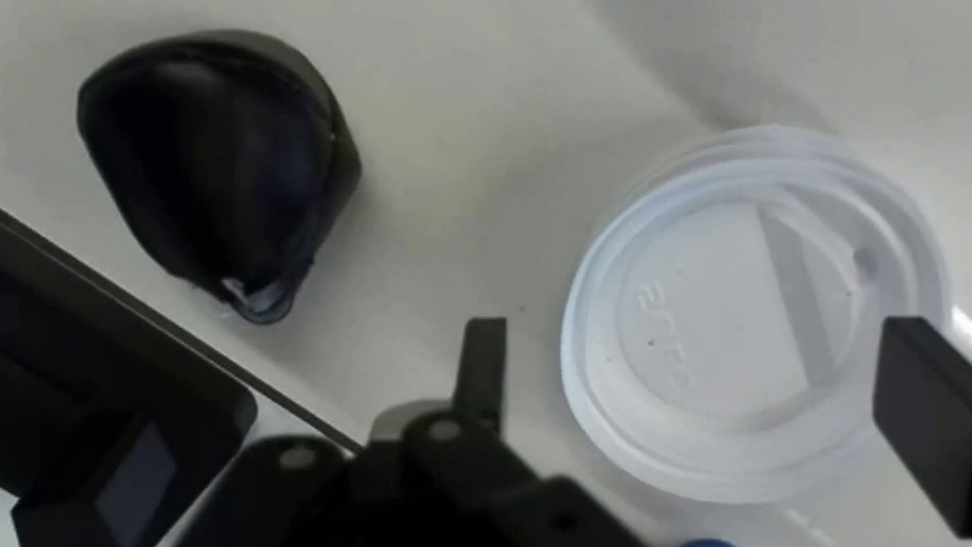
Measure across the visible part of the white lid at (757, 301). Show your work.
Real size: about 10.8 cm
Opposite edges: (637, 476), (855, 159)
Size in pixels = sqrt((855 - 637)^2 + (476 - 159)^2) = 385 px
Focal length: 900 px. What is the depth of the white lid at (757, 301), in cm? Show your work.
Distance from the camera = focal length * real size / size in pixels = 900 * 10.8 / 385 = 25.2 cm
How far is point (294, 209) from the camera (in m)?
0.189
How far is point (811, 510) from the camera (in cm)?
27.8
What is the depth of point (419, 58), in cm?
22.2
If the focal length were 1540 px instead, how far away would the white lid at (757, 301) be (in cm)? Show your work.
Distance from the camera = focal length * real size / size in pixels = 1540 * 10.8 / 385 = 43.2 cm
